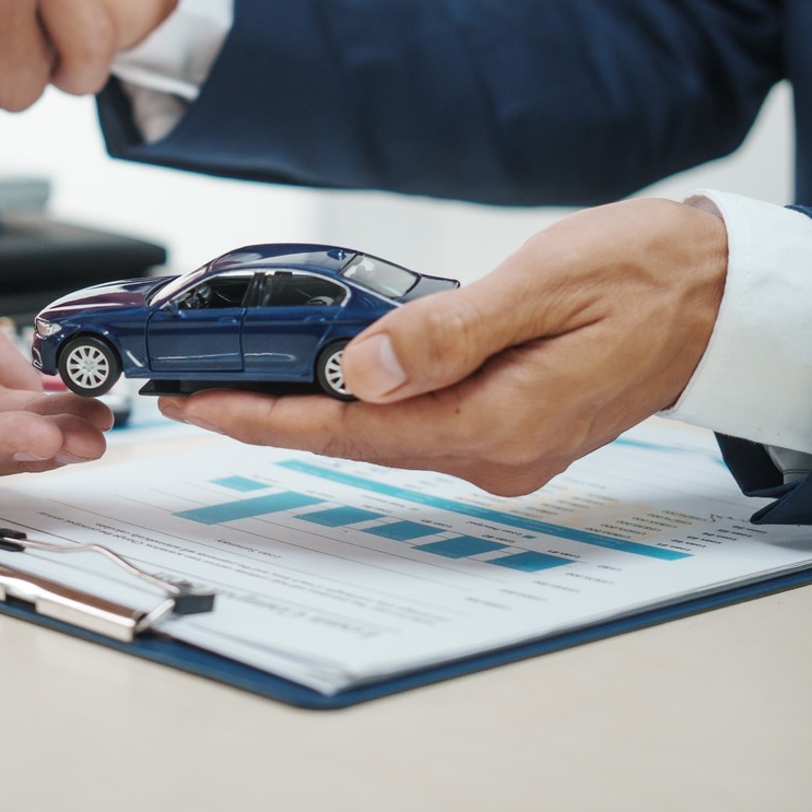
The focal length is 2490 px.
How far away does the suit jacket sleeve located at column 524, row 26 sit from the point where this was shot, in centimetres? 111.5cm
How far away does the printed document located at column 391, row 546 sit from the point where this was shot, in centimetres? 73.1cm
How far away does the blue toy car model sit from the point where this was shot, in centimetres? 74.8cm
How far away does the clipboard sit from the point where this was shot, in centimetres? 62.4cm
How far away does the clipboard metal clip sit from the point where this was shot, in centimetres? 67.5cm
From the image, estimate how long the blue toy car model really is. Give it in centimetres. 12.8cm
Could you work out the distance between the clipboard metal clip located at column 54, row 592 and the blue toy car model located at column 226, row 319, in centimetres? 11.0cm
